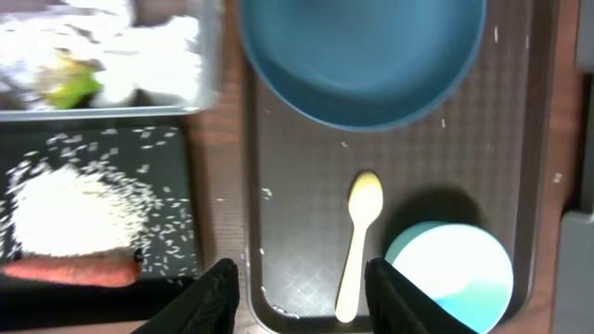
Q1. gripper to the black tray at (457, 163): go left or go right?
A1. right

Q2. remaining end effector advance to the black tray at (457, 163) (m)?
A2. 0.209 m

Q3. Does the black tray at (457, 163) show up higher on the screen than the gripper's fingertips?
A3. yes

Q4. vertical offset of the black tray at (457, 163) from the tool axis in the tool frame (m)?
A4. down by 0.060 m

